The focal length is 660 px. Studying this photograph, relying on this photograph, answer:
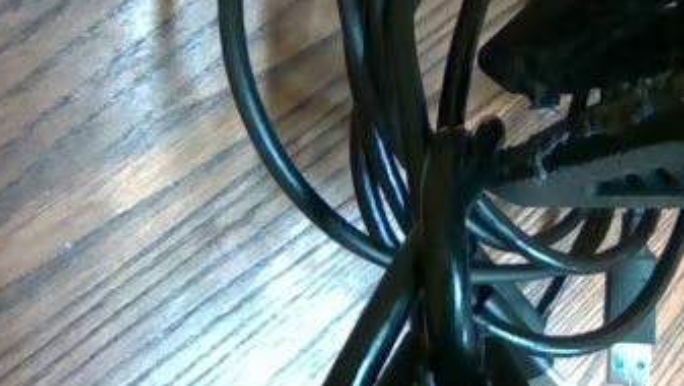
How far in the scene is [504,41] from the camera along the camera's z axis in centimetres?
10.3

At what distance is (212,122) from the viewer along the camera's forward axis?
6.36 inches

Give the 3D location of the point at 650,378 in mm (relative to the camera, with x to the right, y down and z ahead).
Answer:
(124, 76, 256)

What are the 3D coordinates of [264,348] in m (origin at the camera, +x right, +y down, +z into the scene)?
(-0.019, 0.040, 0.183)

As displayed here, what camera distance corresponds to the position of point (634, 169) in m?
0.086

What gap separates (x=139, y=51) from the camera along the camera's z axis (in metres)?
0.152

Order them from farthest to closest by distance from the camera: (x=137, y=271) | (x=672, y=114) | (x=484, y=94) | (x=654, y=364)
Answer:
1. (x=654, y=364)
2. (x=484, y=94)
3. (x=137, y=271)
4. (x=672, y=114)

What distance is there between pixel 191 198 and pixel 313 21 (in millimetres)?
51

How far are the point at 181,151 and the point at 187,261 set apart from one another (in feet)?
0.088

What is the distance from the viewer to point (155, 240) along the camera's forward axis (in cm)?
16.4

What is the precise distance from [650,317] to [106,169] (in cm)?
19.5

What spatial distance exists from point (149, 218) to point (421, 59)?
0.258 feet

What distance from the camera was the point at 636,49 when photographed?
3.91 inches

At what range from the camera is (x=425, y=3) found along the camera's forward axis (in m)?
0.173

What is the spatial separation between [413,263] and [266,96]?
0.090 m

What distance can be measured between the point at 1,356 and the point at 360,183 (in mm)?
85

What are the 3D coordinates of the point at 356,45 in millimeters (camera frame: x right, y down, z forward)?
(3, -29, 131)

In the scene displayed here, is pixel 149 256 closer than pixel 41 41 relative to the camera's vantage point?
No

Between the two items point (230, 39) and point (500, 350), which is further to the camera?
point (230, 39)

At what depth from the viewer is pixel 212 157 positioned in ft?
0.538

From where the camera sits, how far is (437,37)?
0.584 feet

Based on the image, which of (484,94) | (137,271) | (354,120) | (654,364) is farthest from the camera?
(654,364)

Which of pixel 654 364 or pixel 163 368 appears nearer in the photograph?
pixel 163 368
